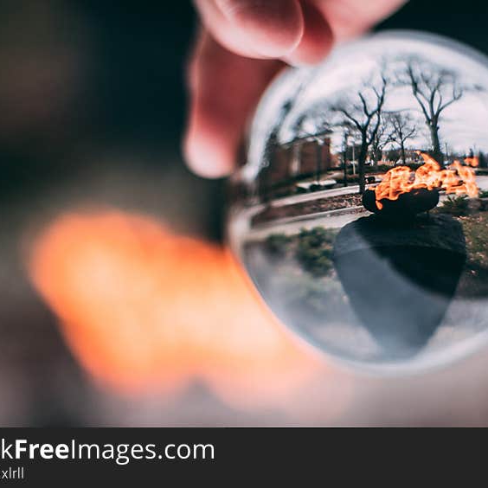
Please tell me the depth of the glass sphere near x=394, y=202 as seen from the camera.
About 167 millimeters
